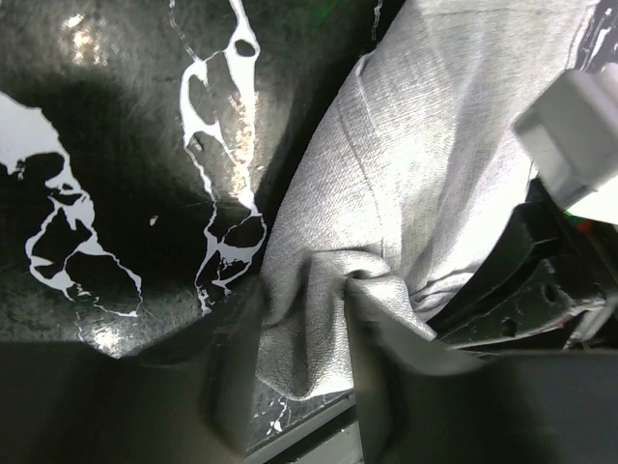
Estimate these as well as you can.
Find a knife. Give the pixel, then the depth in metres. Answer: no knife in this image
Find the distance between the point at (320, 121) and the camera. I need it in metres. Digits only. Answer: 0.139
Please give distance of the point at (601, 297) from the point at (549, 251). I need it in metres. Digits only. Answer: 0.026
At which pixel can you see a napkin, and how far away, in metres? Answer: (425, 164), 0.156 meters
